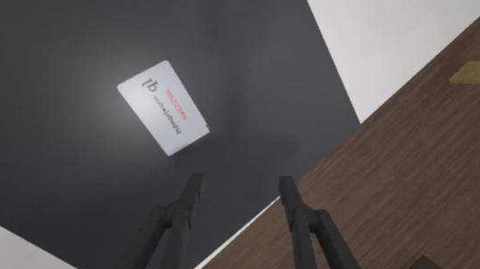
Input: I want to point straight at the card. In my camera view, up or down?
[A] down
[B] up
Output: [B]
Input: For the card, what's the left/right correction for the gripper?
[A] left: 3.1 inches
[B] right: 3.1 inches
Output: [A]
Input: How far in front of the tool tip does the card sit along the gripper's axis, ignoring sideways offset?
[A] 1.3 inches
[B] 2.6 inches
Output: [B]
